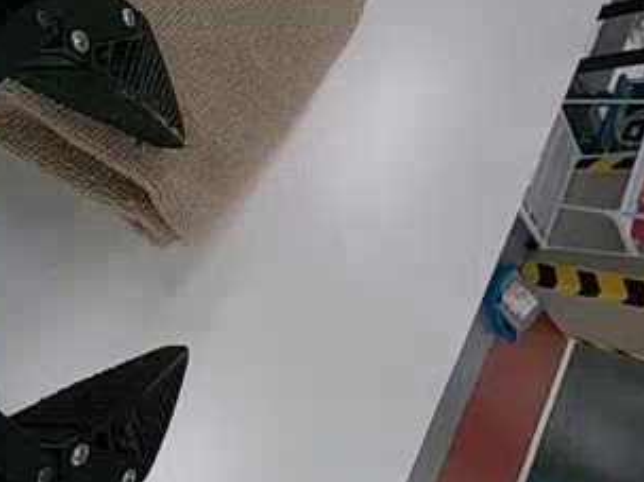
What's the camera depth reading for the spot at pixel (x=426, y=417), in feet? Roughly 1.3 feet from the viewpoint.
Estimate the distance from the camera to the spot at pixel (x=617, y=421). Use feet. It's 11.1 feet away.
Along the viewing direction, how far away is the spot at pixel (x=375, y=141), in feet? Looks like 1.1 feet.
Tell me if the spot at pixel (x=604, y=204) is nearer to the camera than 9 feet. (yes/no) Yes.
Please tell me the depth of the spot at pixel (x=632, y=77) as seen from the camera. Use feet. Close to 8.3 feet.
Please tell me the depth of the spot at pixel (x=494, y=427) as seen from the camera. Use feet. Looks like 7.1 feet.
